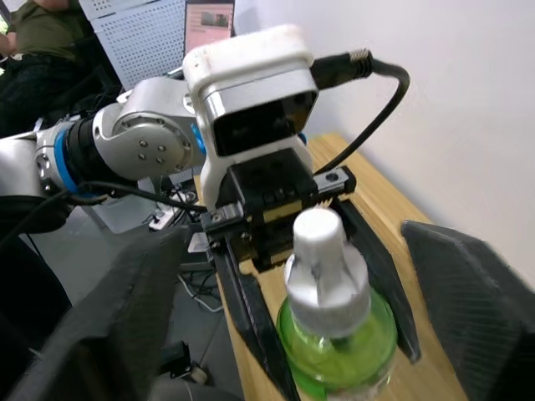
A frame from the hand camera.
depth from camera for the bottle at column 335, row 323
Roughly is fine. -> 10 centimetres
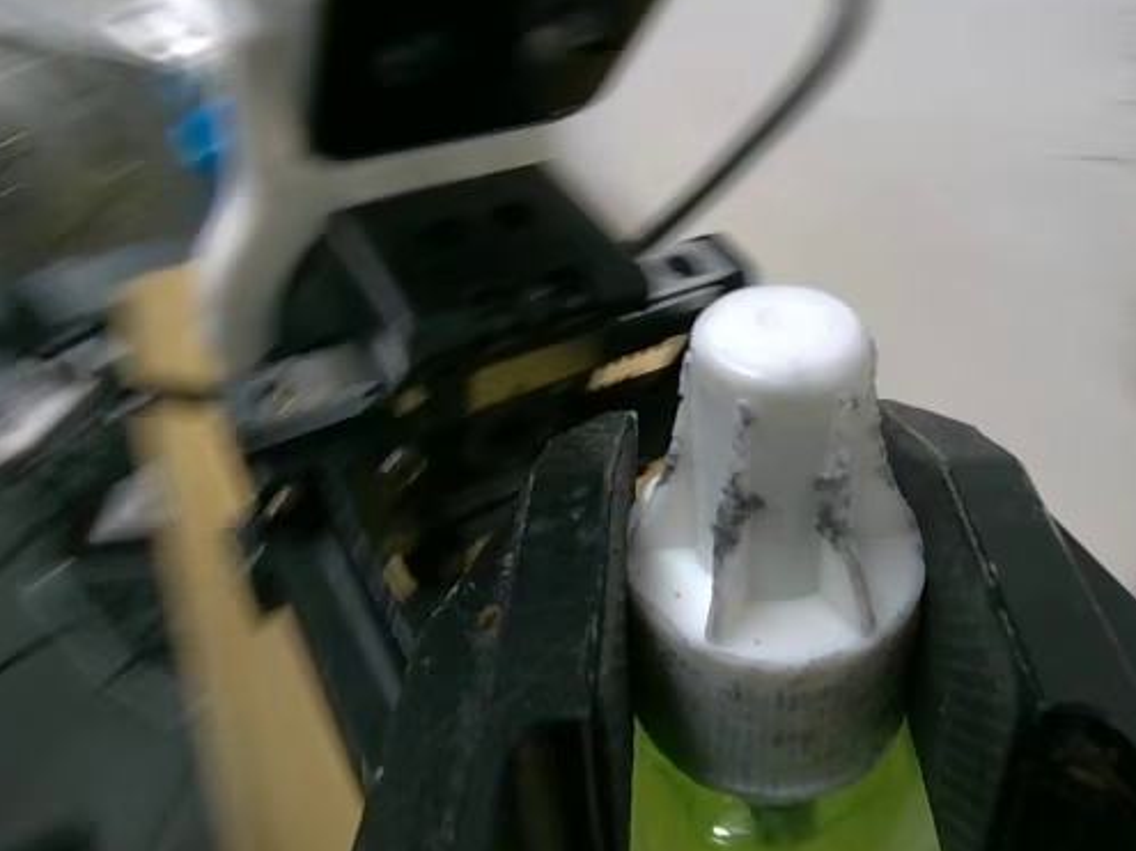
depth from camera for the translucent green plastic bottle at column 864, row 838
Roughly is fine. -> 9 centimetres
